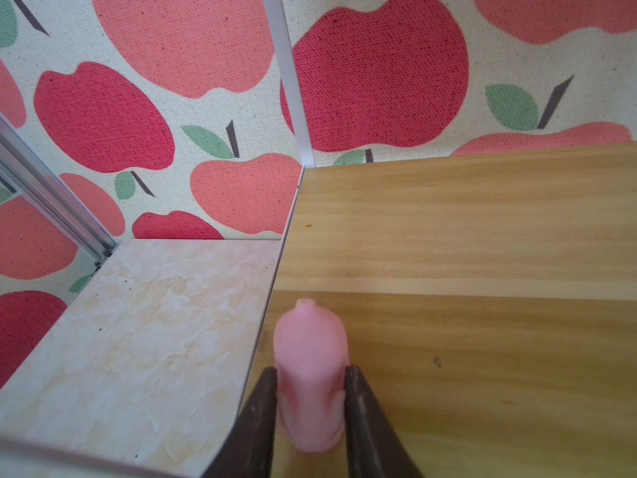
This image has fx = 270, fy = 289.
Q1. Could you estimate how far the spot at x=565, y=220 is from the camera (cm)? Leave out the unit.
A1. 15.4

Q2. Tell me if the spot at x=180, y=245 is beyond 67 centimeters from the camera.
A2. No.

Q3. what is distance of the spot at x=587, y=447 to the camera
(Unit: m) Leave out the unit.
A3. 0.095

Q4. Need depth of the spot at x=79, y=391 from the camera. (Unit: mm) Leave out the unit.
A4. 307

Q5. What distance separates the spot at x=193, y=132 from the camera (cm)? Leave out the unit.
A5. 32.6

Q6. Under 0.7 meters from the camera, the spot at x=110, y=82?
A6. Yes.

